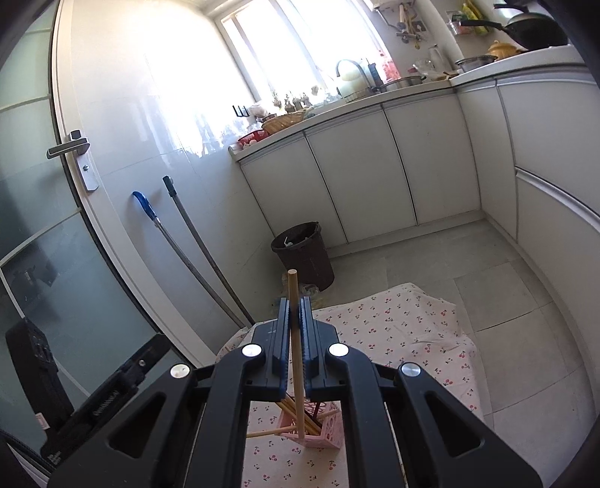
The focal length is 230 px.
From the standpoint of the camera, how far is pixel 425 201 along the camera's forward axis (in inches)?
40.42

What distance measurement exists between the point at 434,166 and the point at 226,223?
3.362 feet

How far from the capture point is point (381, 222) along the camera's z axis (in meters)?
1.154

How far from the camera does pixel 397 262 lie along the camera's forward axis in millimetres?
1073

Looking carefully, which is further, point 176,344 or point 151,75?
point 151,75

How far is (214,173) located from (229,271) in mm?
455

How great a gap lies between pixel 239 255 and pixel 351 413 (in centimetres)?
102.2

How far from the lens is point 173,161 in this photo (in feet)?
2.530

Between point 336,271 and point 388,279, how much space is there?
313 mm

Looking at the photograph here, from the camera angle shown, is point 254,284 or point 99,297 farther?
point 254,284

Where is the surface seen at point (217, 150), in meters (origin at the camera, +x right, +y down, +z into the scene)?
(-0.394, -0.489, 1.039)

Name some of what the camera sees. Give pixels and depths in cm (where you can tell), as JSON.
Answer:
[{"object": "upright wooden chopstick", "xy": [293, 300]}, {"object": "glass door", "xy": [45, 225]}, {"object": "holder", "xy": [323, 432], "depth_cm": 23.6}]

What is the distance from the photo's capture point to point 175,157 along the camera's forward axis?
779 millimetres

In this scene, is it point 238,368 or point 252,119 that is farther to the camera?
point 252,119

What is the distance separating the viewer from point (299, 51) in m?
1.273

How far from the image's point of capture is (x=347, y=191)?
3.659ft

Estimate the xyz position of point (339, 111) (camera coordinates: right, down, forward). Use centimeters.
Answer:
(20.1, -62.7, 91.6)

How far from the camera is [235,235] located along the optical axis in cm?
104.2
